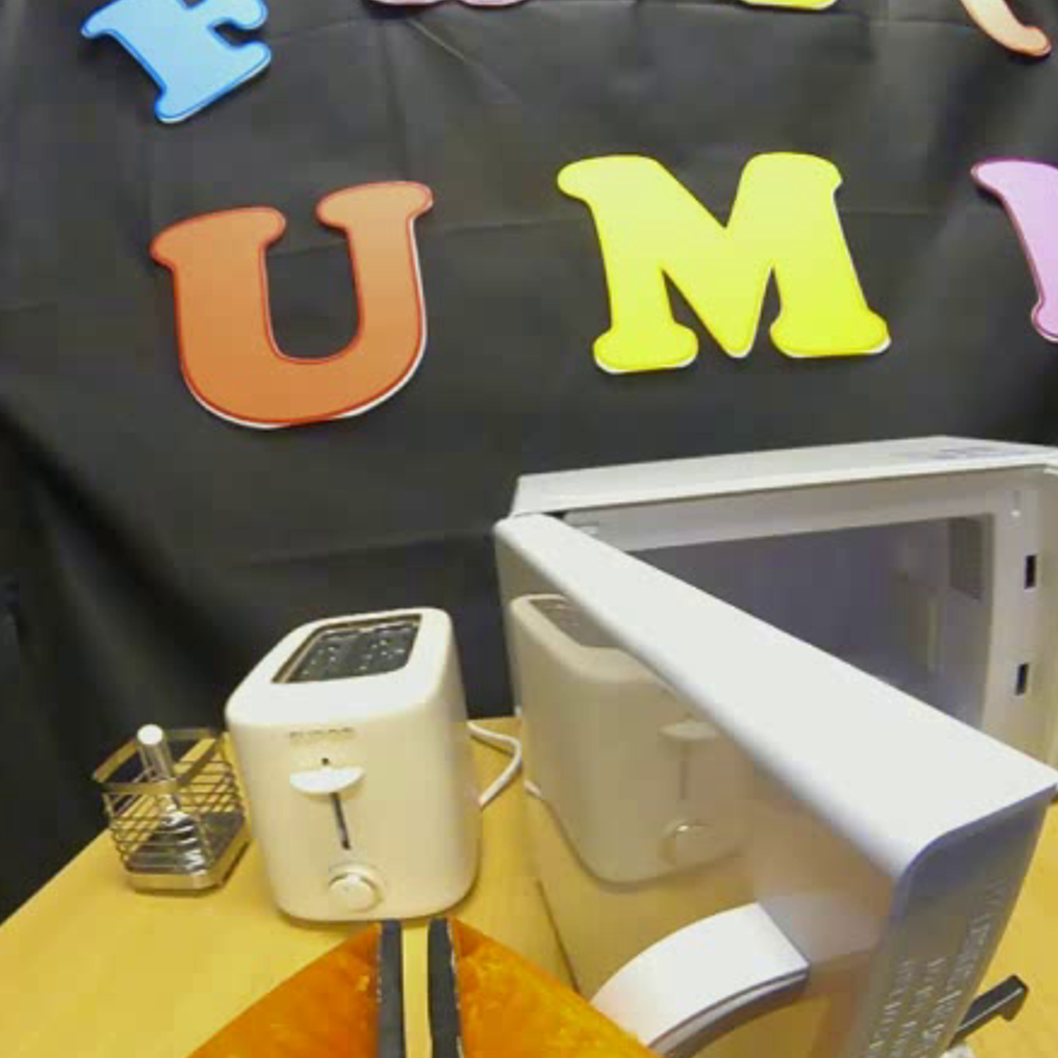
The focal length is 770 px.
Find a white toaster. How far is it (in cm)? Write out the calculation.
Pixel: (349, 762)
Endpoints: (248, 789), (467, 752)
Apparent size = √((467 - 248)² + (789 - 752)²) = 222 px
Real size ≈ 12.0 cm
Depth = focal length × real size / apparent size = 770 × 12.0 / 222 = 41.6 cm
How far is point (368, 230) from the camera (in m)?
0.72
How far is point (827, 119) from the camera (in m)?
0.66
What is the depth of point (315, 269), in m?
0.73
